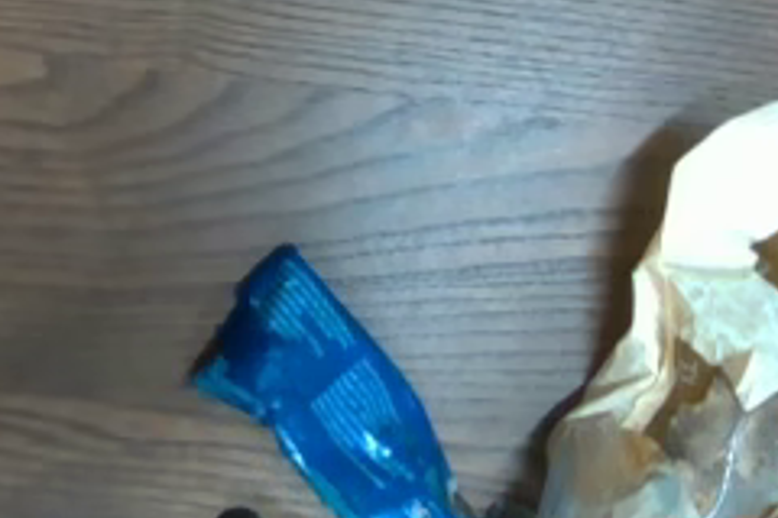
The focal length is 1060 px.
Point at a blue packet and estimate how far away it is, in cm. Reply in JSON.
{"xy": [299, 370], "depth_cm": 35.8}
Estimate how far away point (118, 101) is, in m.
0.384
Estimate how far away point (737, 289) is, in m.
0.349
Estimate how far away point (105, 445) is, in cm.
38.5
